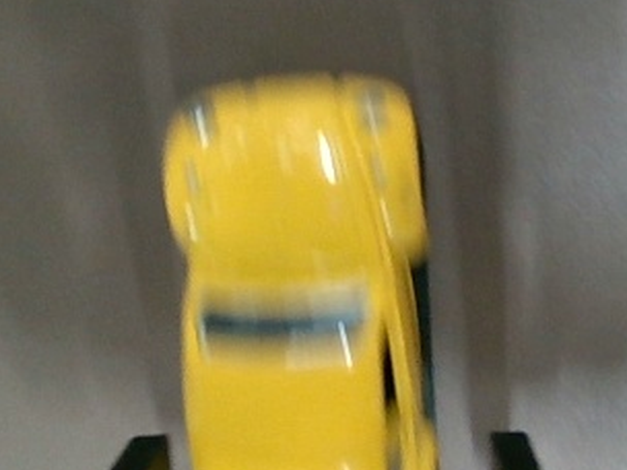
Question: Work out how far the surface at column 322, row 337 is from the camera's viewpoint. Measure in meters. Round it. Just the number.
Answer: 0.13

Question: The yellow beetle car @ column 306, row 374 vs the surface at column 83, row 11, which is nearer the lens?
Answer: yellow beetle car @ column 306, row 374

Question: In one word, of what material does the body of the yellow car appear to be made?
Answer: Metal

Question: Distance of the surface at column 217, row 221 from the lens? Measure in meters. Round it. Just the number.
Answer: 0.13

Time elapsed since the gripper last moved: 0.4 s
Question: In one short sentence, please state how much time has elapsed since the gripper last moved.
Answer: The elapsed time since the gripper last moved is 0.4 s.

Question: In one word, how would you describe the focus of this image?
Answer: Blurry

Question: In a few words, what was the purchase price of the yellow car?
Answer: Cannot be determined from the photo.

